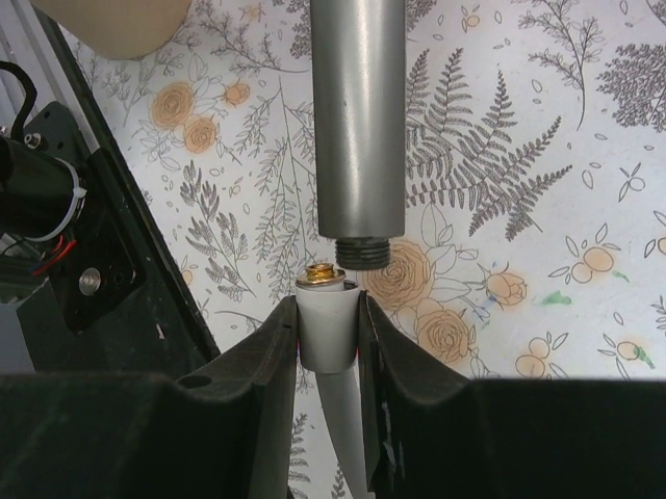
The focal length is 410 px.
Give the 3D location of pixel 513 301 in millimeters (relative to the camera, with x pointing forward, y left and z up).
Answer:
(202, -89, -24)

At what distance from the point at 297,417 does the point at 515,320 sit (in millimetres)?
126

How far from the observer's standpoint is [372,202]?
137mm

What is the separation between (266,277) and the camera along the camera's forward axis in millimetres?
250

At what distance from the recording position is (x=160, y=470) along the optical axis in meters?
0.038

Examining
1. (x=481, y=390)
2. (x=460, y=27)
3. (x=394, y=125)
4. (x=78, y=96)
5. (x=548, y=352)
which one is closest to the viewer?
(x=481, y=390)

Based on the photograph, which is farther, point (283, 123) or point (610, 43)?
point (283, 123)

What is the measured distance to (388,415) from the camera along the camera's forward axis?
0.225ft

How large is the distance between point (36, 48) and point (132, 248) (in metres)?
0.262

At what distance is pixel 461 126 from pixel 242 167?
0.140 metres

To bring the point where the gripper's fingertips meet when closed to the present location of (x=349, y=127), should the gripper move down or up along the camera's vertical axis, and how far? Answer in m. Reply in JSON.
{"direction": "up", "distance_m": 0.060}

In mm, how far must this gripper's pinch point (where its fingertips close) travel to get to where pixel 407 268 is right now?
85

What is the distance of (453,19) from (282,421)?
0.252 meters

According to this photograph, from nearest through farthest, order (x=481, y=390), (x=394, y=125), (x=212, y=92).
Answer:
(x=481, y=390) → (x=394, y=125) → (x=212, y=92)

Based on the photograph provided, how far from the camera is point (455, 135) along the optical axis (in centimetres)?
23.0

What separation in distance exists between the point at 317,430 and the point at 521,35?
0.815 ft

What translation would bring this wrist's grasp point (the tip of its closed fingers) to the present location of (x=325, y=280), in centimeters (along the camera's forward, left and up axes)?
(-0.9, 0.1, 1.0)

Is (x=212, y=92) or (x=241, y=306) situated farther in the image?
(x=212, y=92)

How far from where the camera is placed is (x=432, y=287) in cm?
21.7

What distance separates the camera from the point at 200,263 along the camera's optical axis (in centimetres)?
26.8

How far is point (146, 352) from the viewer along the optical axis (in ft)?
0.885

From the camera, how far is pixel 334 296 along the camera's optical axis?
5.35 inches

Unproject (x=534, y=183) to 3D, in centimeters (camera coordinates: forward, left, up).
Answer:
(21.1, -10.4, 3.7)

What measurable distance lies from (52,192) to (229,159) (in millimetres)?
127

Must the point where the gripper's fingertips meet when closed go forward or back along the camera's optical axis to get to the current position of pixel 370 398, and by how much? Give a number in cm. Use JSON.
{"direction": "back", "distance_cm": 5.2}

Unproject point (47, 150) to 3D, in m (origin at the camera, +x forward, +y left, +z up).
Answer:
(0.338, 0.239, 0.087)

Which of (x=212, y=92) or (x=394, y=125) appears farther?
(x=212, y=92)
